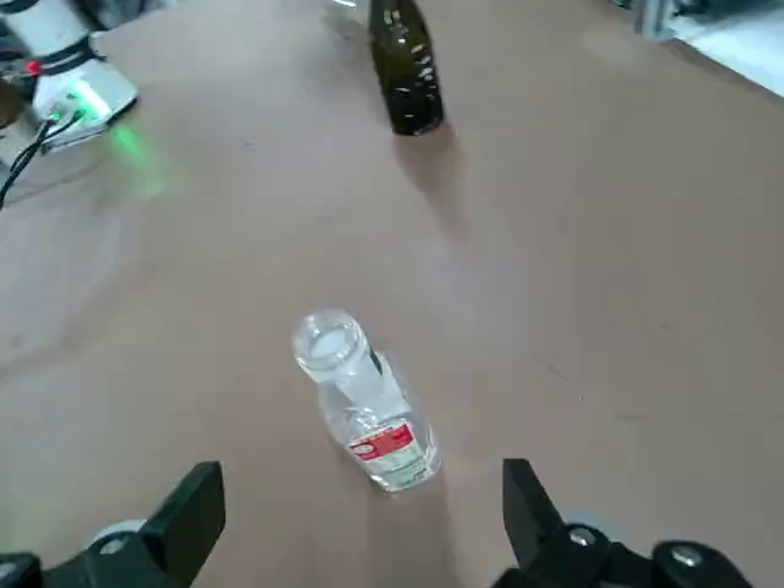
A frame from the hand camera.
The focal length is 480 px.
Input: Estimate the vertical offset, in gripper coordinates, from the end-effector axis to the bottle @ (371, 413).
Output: down by 34 millimetres
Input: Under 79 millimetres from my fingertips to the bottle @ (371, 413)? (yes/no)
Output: no
